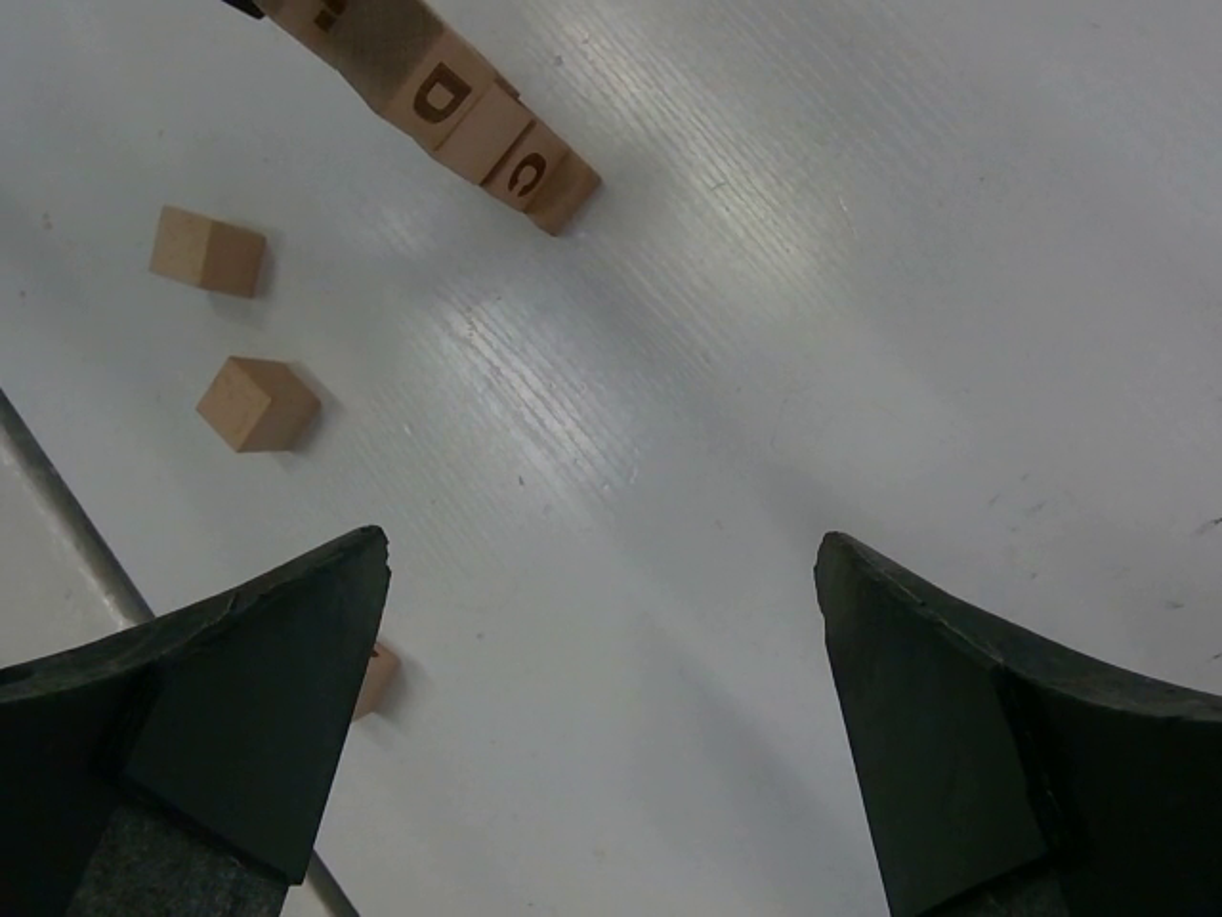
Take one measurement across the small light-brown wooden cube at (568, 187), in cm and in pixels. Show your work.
Physical size ≈ 2.9 cm
Edges: (537, 224), (588, 165)
Size in pixels = sqrt((588 - 537)^2 + (224 - 165)^2) = 78 px
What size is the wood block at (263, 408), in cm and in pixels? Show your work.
Physical size ≈ 4.1 cm
Edges: (218, 374), (298, 436)
Size in pixels = sqrt((298 - 218)^2 + (436 - 374)^2) = 101 px
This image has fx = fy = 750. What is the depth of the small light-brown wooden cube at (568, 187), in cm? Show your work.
Depth = focal length * physical size / size in pixels = 750 * 2.9 / 78 = 27.9 cm
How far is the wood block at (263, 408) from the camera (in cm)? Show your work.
Depth = focal length * physical size / size in pixels = 750 * 4.1 / 101 = 30.4 cm
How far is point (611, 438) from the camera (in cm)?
29.6
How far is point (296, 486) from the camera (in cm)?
34.0
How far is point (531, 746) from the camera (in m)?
0.310
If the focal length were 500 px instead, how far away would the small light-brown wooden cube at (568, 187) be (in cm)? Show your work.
Depth = focal length * physical size / size in pixels = 500 * 2.9 / 78 = 18.6 cm
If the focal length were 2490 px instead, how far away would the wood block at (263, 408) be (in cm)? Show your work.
Depth = focal length * physical size / size in pixels = 2490 * 4.1 / 101 = 101.1 cm
